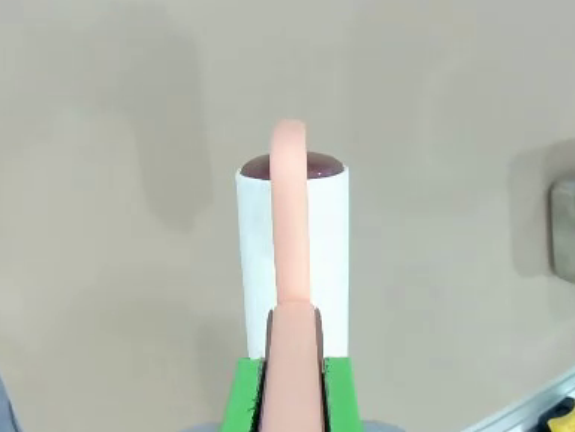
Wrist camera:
**Question:** From the viewpoint of this shot, is the lint roller near (294,255) under 30 cm away? Answer yes or no.
**Answer:** yes

**Question:** For this image, determine the depth of the surface at (87,277). [cm] Round it. Digits only.
**Answer:** 35

**Question:** How far does the surface at (167,6) lie from the point of view of this shot, in cm? Round it. Digits only.
**Answer:** 35

**Question:** In this picture, how far from the camera is the surface at (279,170), in cm? Round it. Digits only.
**Answer:** 17

